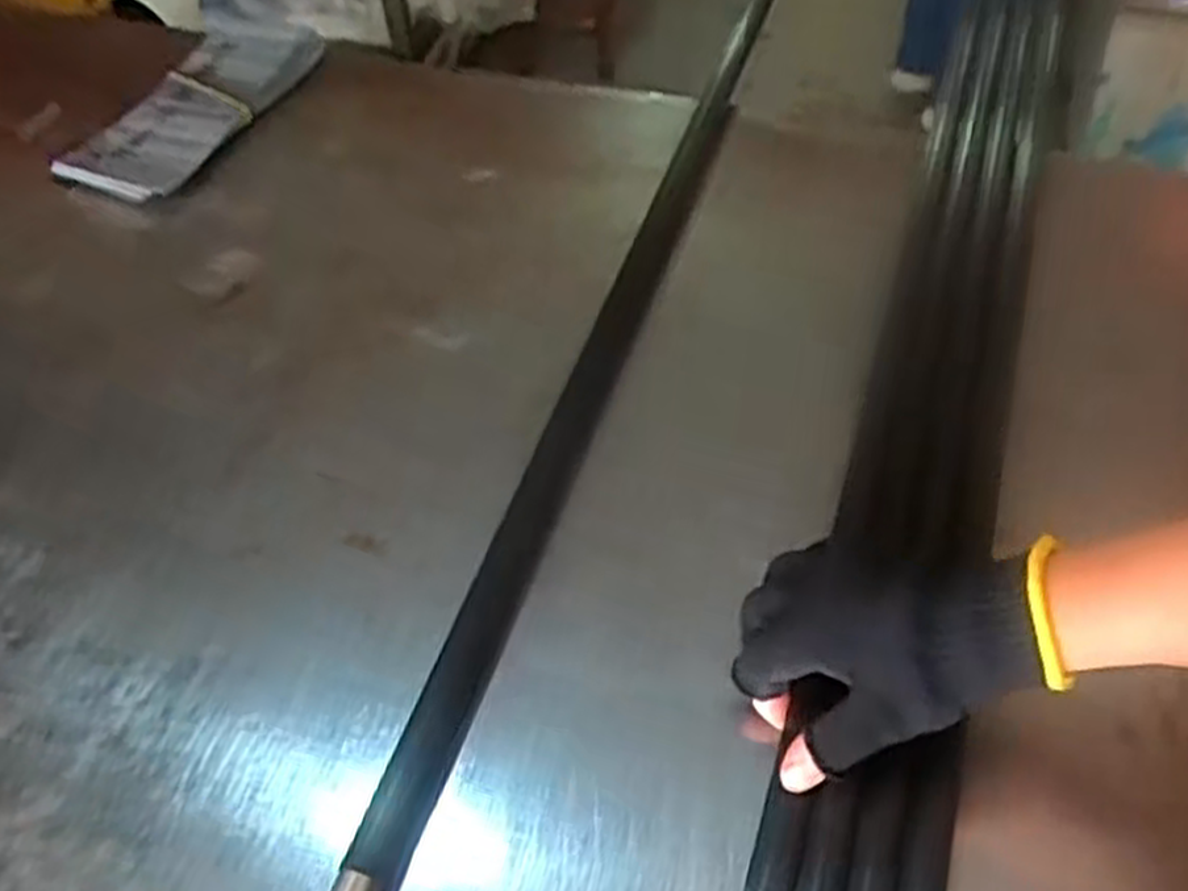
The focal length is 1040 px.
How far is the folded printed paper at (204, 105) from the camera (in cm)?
76.4
